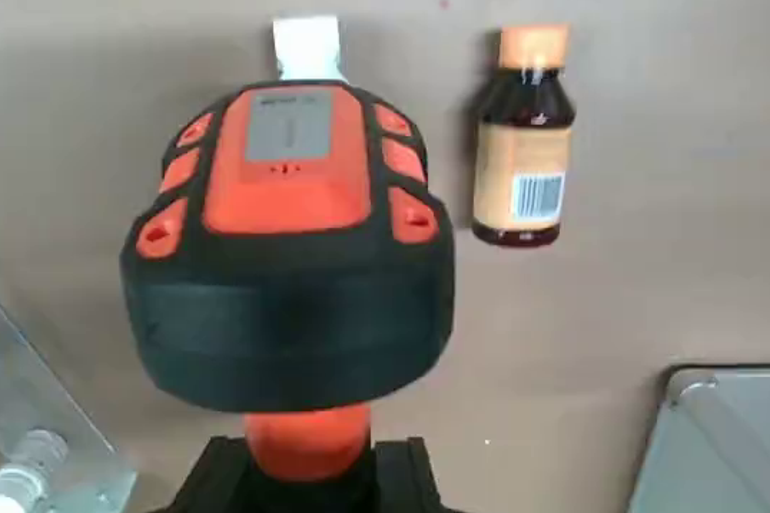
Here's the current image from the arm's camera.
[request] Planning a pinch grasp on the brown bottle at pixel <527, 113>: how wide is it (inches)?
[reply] Maybe 1.6 inches.
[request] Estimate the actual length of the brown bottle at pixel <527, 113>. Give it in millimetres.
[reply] That's around 96 millimetres.
